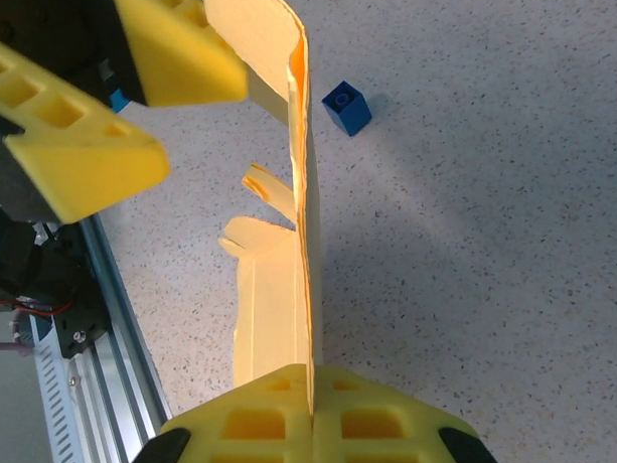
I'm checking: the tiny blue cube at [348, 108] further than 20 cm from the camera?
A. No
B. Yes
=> B
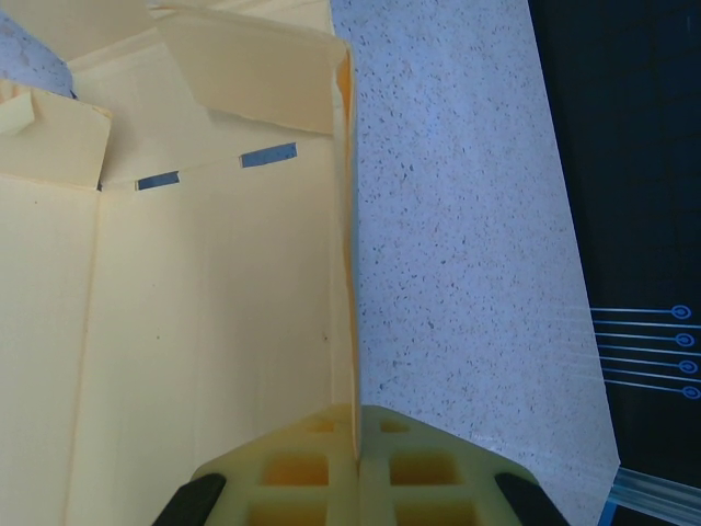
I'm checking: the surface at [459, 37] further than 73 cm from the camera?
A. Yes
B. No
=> B
